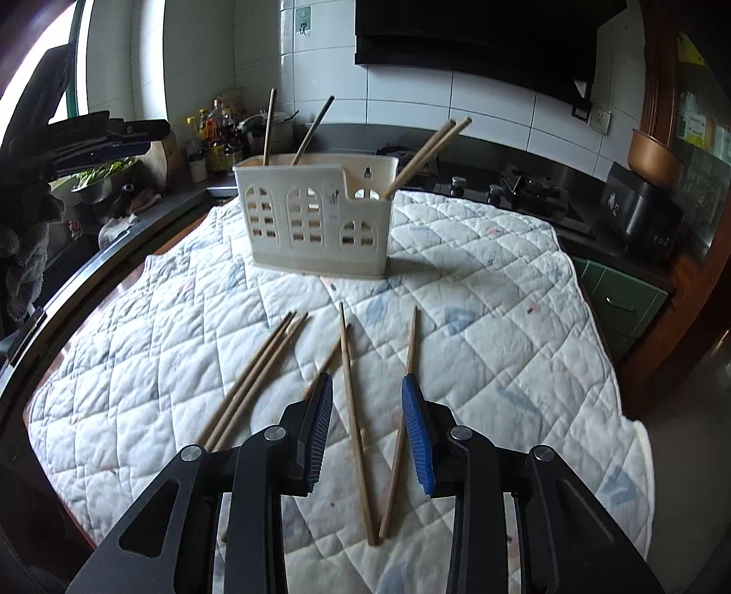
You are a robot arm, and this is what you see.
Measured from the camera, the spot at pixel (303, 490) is 66 millimeters away.
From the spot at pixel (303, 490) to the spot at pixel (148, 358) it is 299 millimeters.
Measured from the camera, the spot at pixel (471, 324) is 305 millimeters away.
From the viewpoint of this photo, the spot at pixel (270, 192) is 294 millimeters away.
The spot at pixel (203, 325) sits 294 millimeters from the camera.
